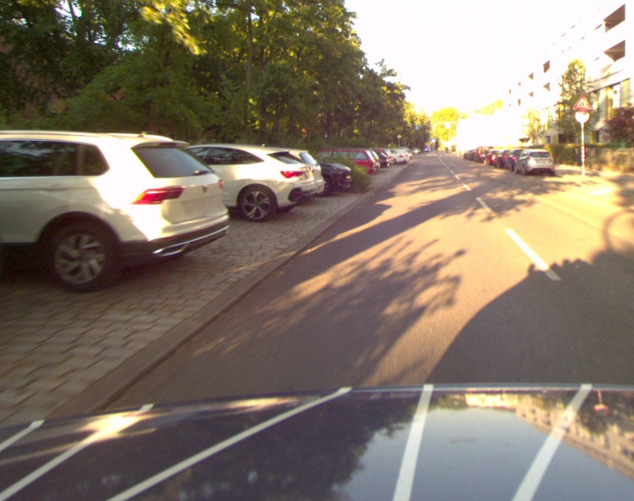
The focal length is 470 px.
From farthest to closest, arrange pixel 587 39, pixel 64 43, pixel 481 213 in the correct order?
pixel 587 39
pixel 64 43
pixel 481 213

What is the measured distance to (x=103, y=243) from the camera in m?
5.32

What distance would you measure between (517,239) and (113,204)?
5.91 metres

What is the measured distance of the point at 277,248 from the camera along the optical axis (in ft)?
27.1

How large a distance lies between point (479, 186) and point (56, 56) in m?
20.8

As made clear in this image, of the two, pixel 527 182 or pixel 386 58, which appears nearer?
pixel 527 182

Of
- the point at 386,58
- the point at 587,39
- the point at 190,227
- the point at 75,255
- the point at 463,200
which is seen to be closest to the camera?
the point at 75,255

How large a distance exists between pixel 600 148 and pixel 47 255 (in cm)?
3690

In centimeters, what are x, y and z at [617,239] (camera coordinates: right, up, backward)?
(522, 8, -729)

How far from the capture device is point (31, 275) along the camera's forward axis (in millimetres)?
5649

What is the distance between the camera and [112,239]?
17.5 feet

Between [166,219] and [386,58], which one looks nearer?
[166,219]

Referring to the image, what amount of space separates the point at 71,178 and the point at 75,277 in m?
1.00

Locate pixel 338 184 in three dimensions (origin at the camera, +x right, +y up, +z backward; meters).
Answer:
(0.78, 2.02, -14.63)

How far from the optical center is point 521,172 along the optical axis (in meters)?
26.0

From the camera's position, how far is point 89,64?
2461 cm

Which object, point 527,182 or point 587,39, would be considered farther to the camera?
point 587,39

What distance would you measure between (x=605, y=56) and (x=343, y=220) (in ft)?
121

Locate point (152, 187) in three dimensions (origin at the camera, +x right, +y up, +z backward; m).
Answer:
(-1.63, 0.70, -5.44)

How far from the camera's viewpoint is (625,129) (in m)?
22.8

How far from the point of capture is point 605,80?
111 ft

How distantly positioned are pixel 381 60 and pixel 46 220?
4615 centimetres

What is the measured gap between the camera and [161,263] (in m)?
5.45
